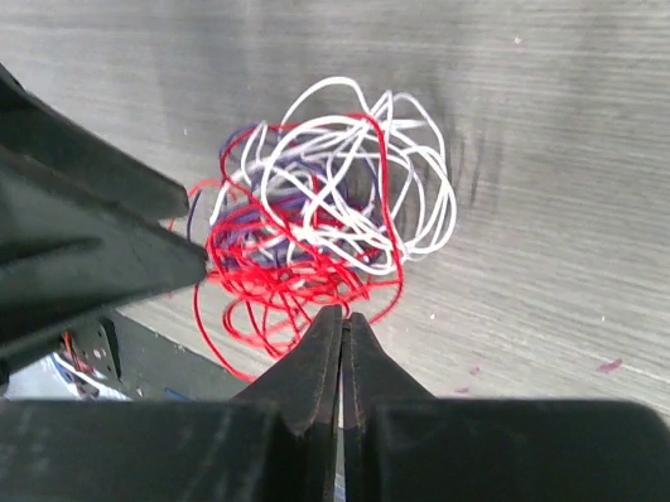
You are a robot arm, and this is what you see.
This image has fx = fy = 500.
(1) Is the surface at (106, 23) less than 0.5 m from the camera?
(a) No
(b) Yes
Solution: (b) Yes
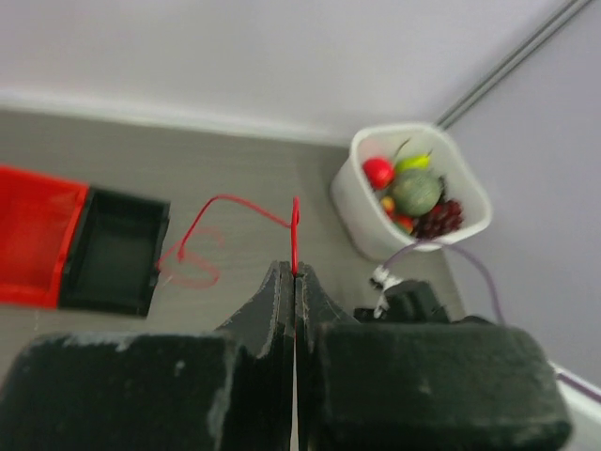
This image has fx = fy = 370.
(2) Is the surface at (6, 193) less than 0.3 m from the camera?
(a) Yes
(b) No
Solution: (b) No
